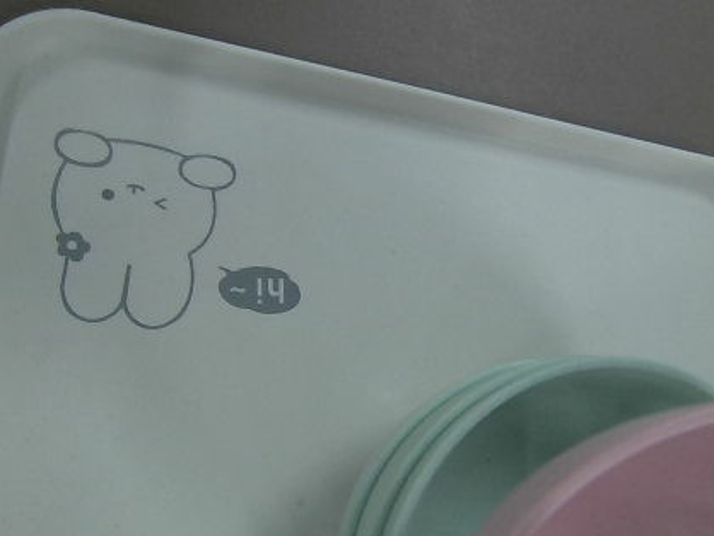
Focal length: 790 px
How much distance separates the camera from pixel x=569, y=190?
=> ~31.5 cm.
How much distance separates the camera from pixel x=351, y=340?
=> ~28.4 cm.
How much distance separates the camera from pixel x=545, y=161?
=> ~31.4 cm.
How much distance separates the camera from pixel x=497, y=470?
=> ~26.7 cm.
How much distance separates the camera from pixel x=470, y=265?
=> ~30.0 cm.
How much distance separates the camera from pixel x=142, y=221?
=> ~27.0 cm.
